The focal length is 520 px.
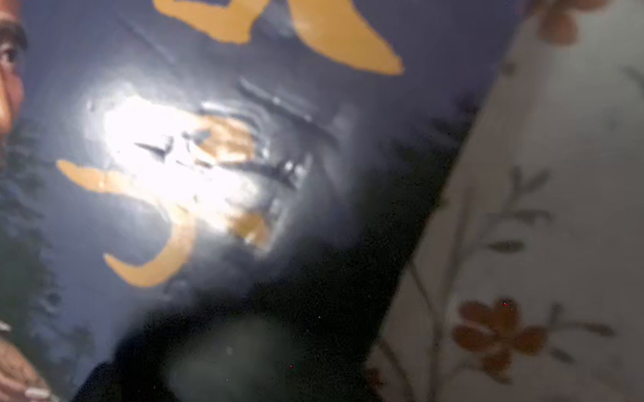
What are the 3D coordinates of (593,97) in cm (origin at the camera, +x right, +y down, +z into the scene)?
(3.6, -1.4, 7.7)

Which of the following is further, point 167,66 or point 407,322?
point 407,322

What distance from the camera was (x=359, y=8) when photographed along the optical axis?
0.065 meters

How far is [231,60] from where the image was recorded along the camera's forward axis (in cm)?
7.0

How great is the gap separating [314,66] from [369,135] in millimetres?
11

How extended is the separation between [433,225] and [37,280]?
6.9cm

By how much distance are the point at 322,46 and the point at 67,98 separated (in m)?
0.042

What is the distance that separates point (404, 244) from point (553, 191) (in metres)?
0.024

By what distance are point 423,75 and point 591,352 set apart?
0.162 ft

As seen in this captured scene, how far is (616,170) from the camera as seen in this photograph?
80 mm

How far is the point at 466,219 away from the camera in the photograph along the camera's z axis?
87 mm

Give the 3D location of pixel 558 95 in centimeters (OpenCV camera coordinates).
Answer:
(3.2, -1.4, 7.8)

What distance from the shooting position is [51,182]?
83mm

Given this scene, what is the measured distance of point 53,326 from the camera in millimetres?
94

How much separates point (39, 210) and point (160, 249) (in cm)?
2.3

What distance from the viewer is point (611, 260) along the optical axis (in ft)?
0.279

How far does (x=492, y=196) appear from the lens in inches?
3.33

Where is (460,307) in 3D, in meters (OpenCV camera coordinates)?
(0.021, 0.015, 0.092)

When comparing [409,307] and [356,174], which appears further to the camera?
[409,307]

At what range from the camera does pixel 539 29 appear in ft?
0.246
